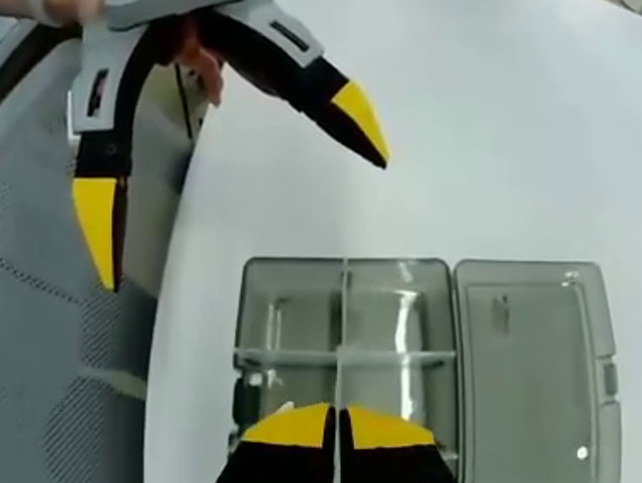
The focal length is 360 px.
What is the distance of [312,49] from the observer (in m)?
0.174

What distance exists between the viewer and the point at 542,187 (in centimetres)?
25.7

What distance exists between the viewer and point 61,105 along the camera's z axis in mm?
198

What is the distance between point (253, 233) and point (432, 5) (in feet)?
1.305

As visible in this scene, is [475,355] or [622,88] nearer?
[475,355]

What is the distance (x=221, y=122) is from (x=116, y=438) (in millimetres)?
291

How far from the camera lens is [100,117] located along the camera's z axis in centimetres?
12.9

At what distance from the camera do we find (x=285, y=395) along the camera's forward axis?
207 millimetres

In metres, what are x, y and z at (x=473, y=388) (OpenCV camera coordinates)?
(0.082, 0.080, 0.171)

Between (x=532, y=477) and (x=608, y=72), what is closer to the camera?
(x=532, y=477)

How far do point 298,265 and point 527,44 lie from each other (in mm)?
411

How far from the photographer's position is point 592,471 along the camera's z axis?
13.8 centimetres

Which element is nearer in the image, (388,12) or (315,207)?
(315,207)

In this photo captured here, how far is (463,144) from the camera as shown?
0.282m

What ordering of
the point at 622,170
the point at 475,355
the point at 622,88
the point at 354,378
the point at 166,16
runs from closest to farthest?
the point at 166,16 → the point at 475,355 → the point at 354,378 → the point at 622,170 → the point at 622,88

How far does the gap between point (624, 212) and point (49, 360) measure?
48.4cm

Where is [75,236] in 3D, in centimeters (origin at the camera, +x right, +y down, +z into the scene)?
(-18.0, -0.4, 21.8)

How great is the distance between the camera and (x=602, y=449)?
14.2 cm

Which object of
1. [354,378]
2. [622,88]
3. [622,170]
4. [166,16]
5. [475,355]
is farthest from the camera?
[622,88]

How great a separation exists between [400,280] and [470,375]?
0.069m

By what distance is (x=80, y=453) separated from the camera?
190 millimetres

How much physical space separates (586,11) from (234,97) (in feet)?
2.102

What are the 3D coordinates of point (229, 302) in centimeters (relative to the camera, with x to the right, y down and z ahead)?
(-6.3, 4.2, 23.8)
